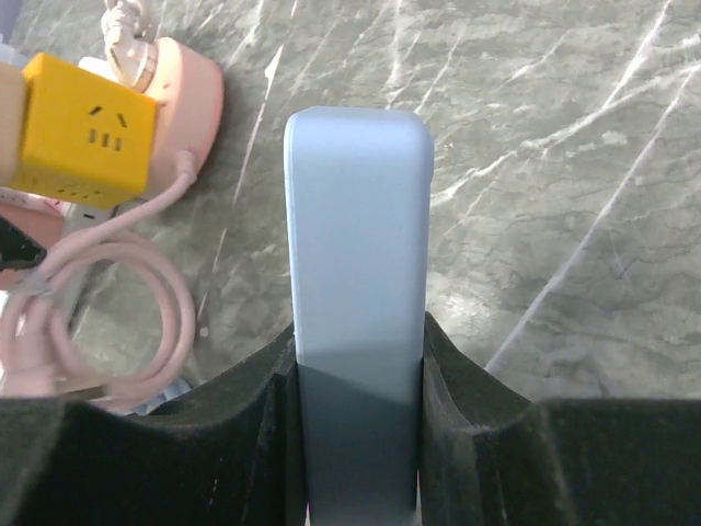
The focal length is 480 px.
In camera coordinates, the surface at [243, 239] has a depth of 277 millimeters.
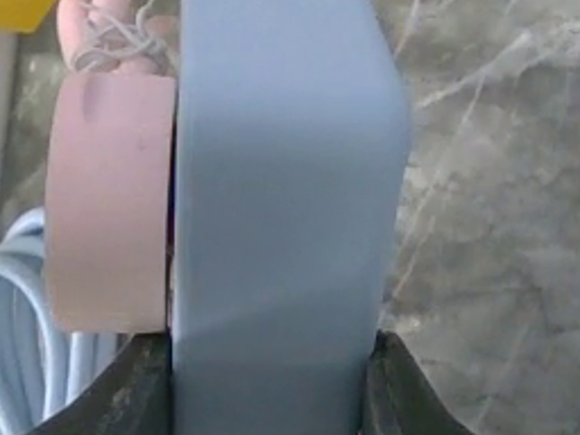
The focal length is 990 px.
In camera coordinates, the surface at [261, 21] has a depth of 123 millimeters.
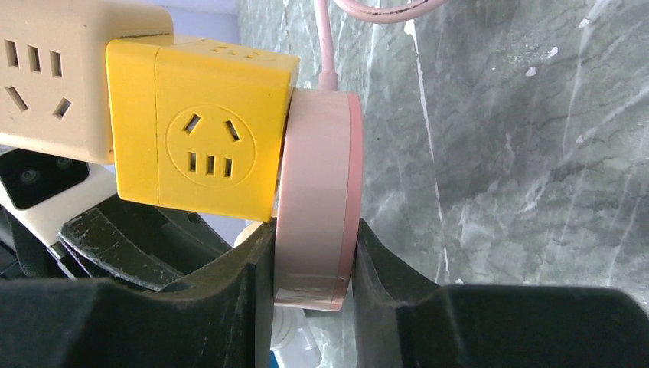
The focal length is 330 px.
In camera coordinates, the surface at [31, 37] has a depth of 104 millimeters.
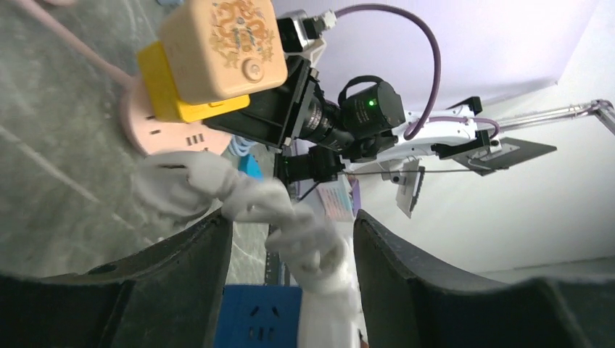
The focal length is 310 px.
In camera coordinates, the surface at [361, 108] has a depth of 368 millimeters.
